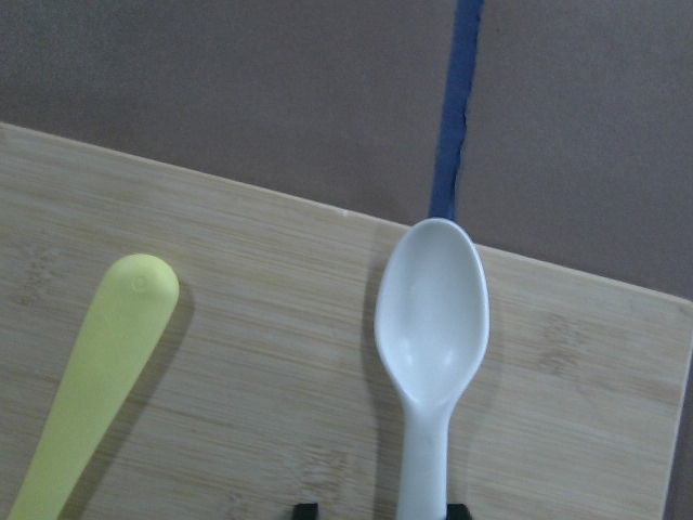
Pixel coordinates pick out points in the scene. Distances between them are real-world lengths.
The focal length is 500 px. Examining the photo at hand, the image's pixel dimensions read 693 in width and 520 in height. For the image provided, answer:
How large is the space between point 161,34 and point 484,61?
0.390 feet

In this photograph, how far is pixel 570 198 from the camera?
182 millimetres

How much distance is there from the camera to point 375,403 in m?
0.170

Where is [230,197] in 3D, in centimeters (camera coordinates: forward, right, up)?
(17.4, -4.0, 2.3)

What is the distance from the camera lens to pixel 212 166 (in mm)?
179

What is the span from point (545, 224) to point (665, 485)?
0.098 m

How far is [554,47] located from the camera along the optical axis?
0.188m

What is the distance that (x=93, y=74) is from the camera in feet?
0.593

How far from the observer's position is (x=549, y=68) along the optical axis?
18.7 cm

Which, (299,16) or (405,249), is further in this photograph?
(299,16)

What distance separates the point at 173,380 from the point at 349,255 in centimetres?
7.2

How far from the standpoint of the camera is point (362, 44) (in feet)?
0.609

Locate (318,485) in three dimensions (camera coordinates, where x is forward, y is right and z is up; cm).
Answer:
(16.7, -0.9, -7.4)

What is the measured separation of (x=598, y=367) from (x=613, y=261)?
38 millimetres

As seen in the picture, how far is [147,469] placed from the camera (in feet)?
0.540

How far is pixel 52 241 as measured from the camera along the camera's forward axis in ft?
0.550

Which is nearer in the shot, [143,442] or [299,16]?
[143,442]

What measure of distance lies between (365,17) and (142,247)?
0.380 feet

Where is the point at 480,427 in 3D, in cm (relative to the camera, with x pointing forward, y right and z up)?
(17.0, 4.5, -5.6)

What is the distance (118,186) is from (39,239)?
31 mm
